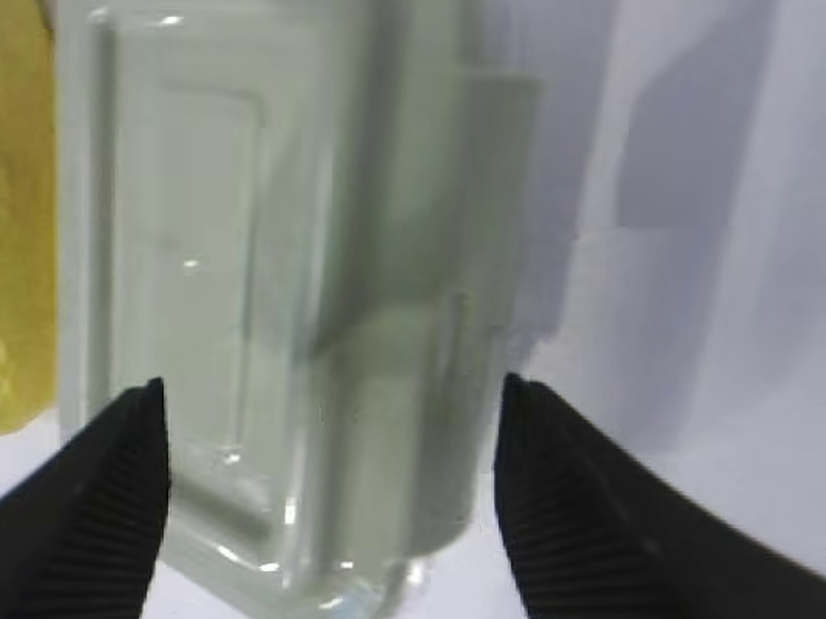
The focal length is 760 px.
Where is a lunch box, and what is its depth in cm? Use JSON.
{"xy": [272, 272], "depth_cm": 13.6}
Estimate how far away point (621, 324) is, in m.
0.161
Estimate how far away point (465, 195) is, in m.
0.121
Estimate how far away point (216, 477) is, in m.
0.155
